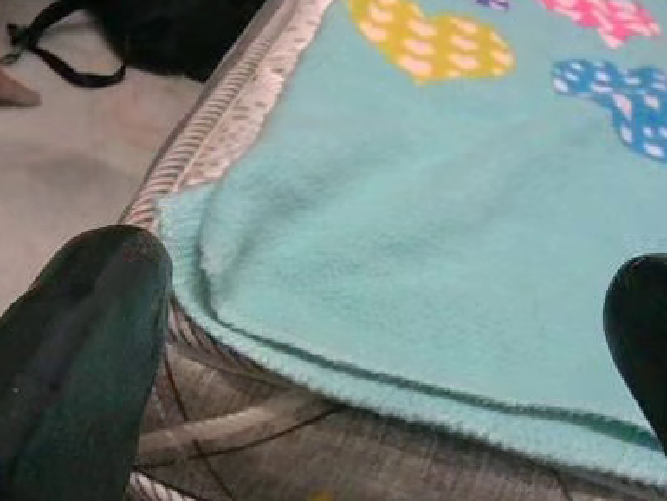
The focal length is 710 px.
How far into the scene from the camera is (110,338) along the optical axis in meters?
0.078

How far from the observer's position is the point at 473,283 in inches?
11.35

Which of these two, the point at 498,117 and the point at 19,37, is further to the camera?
the point at 19,37

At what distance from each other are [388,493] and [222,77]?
24.8 centimetres

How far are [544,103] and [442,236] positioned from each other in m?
0.181

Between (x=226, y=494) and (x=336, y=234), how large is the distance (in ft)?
0.355

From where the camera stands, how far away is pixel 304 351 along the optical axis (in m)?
0.242

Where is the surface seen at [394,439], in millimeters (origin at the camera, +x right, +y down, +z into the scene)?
(21, 64, 240)

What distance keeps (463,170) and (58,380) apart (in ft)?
1.000

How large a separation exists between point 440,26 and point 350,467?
1.105ft

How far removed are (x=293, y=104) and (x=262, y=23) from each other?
13.2 centimetres

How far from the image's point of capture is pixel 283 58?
0.408 meters

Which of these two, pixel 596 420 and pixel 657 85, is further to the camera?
pixel 657 85

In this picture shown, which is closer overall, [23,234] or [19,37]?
[23,234]

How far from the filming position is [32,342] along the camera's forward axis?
6.9 cm

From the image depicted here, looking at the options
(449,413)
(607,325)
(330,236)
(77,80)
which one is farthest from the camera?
(77,80)

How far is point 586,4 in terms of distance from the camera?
0.617m

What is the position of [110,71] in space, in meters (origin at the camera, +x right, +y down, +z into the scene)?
(-0.345, -0.277, 1.080)

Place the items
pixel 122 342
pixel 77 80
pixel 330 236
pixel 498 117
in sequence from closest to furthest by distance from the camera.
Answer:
1. pixel 122 342
2. pixel 330 236
3. pixel 498 117
4. pixel 77 80

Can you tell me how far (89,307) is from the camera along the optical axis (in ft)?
0.249

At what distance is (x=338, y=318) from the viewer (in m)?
0.256

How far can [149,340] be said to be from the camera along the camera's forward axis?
0.309 feet

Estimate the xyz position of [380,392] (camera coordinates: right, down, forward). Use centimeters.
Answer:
(1.6, 4.8, 23.7)
